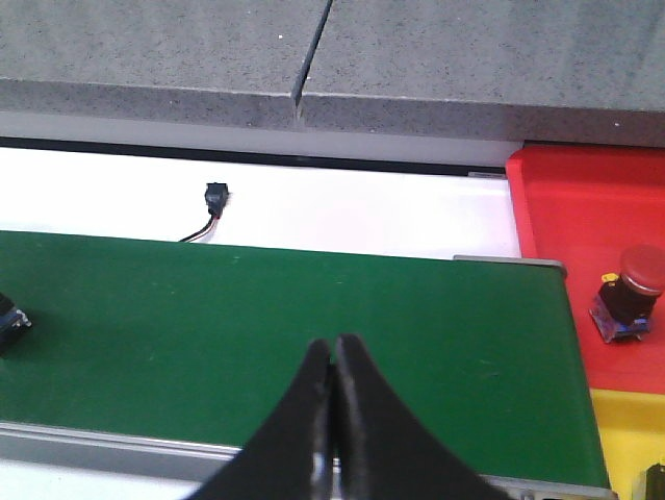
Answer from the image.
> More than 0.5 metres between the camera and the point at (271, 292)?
no
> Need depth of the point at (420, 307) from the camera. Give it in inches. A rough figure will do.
around 14 inches
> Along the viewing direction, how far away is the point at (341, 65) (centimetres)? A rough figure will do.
around 51 centimetres
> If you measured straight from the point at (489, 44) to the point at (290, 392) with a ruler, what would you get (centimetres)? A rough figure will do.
around 52 centimetres
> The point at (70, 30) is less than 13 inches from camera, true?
no
